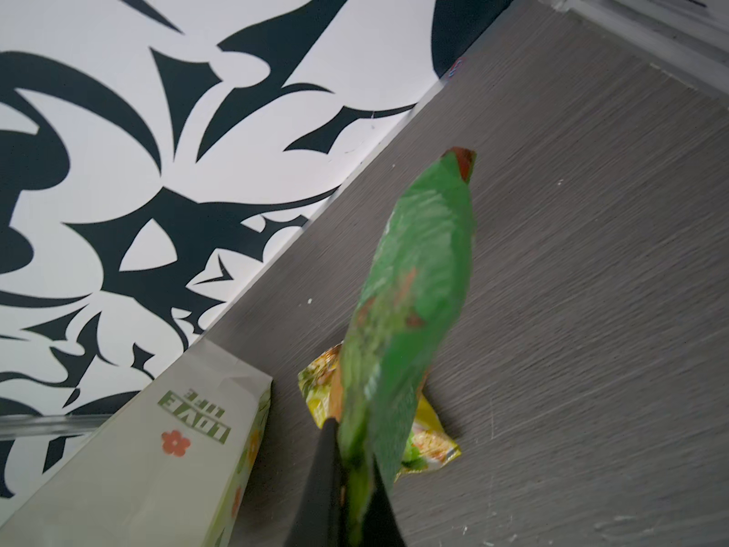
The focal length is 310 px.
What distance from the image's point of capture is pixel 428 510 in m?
0.257

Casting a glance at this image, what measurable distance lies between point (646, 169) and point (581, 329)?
0.118 m

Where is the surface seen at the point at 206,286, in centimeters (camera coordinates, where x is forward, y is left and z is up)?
(55.0, 28.5, -2.2)

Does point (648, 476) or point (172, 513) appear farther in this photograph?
point (172, 513)

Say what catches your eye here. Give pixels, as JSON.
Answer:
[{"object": "green glossy packet", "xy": [419, 265]}]

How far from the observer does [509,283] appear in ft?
0.860

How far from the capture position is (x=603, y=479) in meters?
0.197

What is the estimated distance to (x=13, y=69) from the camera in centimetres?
27.3

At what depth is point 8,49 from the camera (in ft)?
0.864

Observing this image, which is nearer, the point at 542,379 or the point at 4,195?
the point at 542,379

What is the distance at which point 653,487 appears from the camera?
7.23 inches

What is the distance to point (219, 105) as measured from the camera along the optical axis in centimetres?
34.8

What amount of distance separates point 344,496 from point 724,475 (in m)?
0.231

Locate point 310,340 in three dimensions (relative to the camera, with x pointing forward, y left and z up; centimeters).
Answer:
(40.0, 7.1, -8.3)

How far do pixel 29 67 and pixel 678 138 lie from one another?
534mm

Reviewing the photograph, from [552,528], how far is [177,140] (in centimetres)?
48.8

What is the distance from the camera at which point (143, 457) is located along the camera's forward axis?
24.1cm
